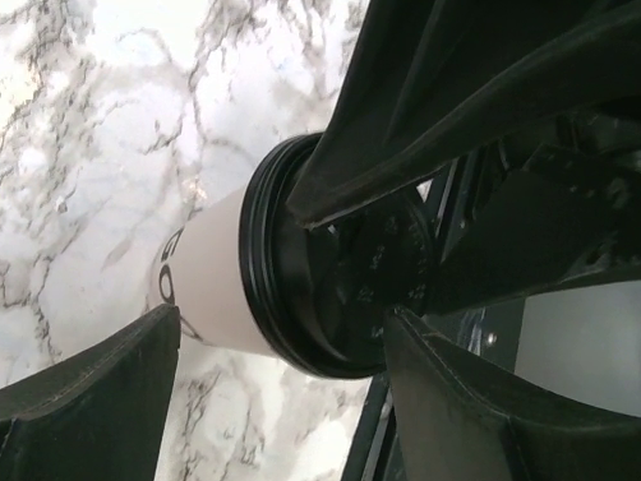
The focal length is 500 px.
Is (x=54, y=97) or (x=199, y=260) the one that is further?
(x=54, y=97)

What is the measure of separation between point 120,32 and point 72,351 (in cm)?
16.2

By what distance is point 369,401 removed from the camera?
330 mm

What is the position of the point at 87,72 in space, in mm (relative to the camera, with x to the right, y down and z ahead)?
(-114, -82, 241)

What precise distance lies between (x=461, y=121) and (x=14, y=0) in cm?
22.3

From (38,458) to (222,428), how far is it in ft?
0.656

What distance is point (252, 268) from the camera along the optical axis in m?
0.151

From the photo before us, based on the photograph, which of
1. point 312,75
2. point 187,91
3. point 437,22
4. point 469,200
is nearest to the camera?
point 437,22

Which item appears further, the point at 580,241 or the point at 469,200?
the point at 469,200

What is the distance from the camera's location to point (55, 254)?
0.217 meters

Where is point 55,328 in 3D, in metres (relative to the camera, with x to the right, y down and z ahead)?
(-0.116, 0.038, 0.212)

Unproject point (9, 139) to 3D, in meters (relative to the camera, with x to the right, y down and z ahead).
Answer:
(-0.136, -0.044, 0.213)

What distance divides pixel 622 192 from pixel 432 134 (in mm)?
93

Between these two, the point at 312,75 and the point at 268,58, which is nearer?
the point at 268,58

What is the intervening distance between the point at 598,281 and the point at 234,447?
0.625ft

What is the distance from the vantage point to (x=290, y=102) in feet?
1.068

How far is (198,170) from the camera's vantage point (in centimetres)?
27.3

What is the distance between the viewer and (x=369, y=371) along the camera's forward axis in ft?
0.559

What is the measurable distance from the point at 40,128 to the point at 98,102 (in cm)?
3.2

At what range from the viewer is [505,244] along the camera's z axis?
187 mm

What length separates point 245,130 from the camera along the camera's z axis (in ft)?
0.978

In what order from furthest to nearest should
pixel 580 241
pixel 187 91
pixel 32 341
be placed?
pixel 187 91
pixel 32 341
pixel 580 241

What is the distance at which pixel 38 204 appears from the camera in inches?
8.50
